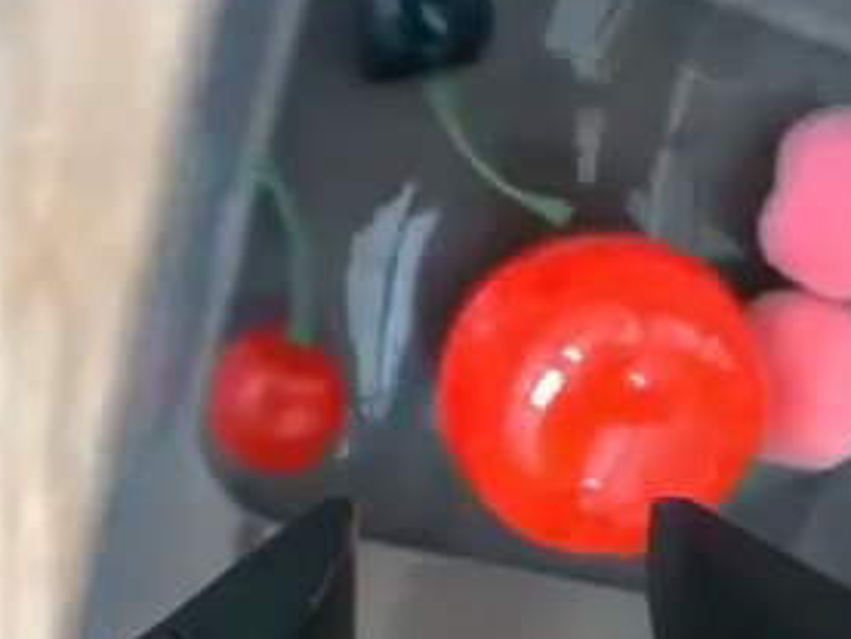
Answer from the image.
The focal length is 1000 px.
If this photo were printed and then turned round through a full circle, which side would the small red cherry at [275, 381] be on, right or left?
left
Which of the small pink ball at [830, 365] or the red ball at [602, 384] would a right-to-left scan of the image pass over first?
the small pink ball
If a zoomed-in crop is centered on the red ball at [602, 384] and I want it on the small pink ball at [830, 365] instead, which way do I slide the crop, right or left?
right
